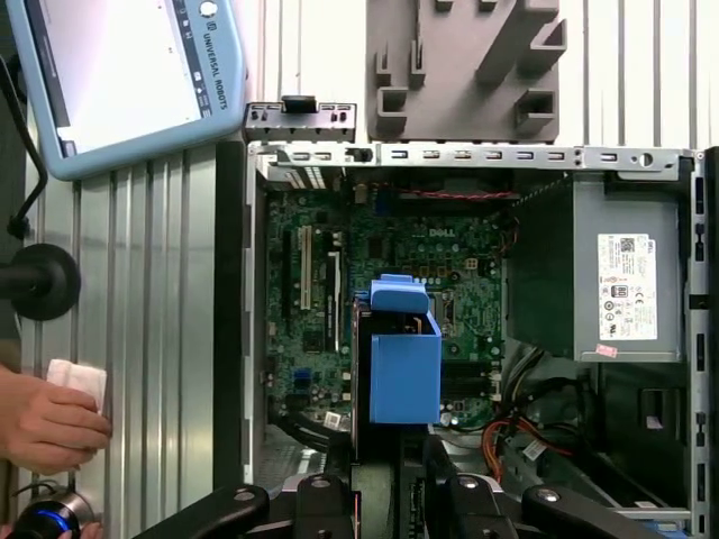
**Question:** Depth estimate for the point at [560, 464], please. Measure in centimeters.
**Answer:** 41.5 centimeters

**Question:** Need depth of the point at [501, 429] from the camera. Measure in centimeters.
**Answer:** 44.6 centimeters

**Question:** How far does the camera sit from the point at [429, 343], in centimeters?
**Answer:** 12.5 centimeters

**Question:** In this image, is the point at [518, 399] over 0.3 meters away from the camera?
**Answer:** yes

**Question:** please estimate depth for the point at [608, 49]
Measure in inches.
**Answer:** 19.2 inches

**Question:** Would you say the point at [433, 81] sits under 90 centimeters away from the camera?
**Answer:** yes

